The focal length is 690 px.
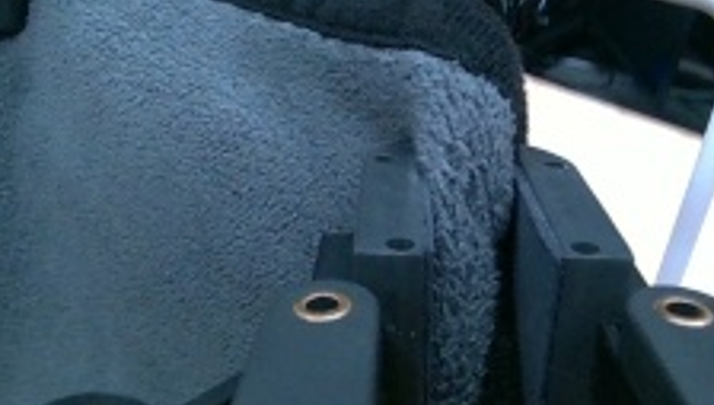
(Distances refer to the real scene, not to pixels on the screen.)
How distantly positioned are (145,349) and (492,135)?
0.298 ft

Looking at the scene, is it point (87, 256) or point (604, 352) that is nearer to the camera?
point (604, 352)

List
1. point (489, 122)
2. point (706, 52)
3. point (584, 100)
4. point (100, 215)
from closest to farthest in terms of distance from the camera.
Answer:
point (489, 122) < point (100, 215) < point (584, 100) < point (706, 52)

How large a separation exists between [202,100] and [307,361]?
94 mm

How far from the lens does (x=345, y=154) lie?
117mm

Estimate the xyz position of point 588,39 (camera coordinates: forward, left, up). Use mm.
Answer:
(2016, -695, 489)

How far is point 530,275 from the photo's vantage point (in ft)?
0.287

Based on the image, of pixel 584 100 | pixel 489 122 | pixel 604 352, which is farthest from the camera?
pixel 584 100

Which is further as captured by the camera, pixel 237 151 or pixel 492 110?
pixel 237 151

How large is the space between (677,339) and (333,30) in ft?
0.254

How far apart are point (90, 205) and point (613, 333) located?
12.5cm

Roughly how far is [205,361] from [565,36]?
1.984 meters

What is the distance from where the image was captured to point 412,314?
0.077m

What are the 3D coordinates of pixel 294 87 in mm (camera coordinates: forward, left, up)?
(125, 11, 21)

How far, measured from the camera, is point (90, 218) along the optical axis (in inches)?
6.38

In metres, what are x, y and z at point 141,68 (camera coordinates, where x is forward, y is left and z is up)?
(0.154, 0.047, 0.029)

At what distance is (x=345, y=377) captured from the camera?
0.200 feet

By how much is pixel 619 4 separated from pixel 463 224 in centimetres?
187.1

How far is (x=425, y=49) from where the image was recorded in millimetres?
105

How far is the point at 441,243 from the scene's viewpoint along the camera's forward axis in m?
0.093

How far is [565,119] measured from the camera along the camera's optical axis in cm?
48.7

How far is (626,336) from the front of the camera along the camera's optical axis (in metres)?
0.069
